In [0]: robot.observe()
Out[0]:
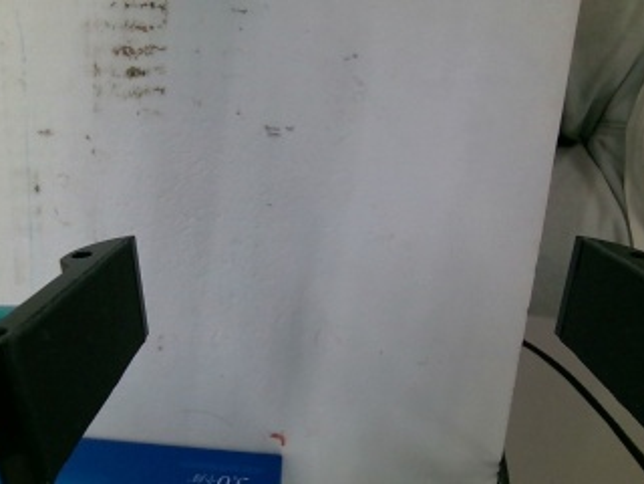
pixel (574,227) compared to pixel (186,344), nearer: pixel (186,344)
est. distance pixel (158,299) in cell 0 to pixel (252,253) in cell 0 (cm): 6.3
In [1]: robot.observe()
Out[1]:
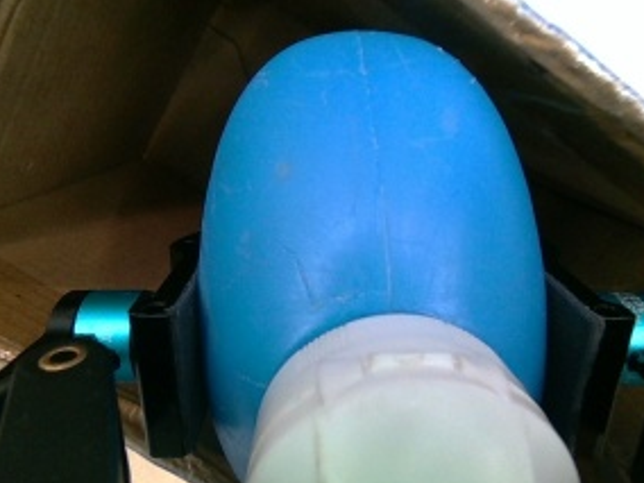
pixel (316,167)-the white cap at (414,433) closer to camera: white cap at (414,433)
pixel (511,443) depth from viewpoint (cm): 5.1
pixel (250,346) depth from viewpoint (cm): 7.5
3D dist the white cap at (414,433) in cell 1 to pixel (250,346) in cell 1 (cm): 3.2
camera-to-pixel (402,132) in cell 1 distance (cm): 7.7
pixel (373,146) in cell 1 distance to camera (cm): 7.6
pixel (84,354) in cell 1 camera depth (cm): 7.0
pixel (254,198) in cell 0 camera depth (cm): 25.0
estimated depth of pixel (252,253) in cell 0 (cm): 25.5
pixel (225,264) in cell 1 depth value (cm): 8.0
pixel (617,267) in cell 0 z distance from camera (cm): 8.4
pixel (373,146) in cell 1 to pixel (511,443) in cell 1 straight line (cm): 4.5
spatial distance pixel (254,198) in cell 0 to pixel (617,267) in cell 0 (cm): 19.3
